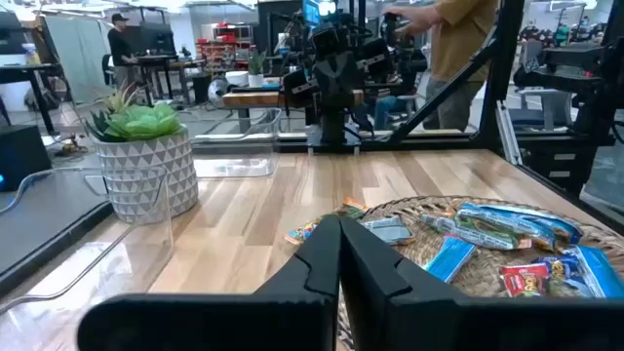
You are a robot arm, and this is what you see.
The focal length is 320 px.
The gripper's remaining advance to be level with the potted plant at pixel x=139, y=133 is 329 millimetres.
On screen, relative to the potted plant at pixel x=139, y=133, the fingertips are lower.
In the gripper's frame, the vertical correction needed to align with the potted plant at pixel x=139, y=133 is 33 millimetres down.
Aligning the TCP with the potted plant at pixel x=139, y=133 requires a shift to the left.
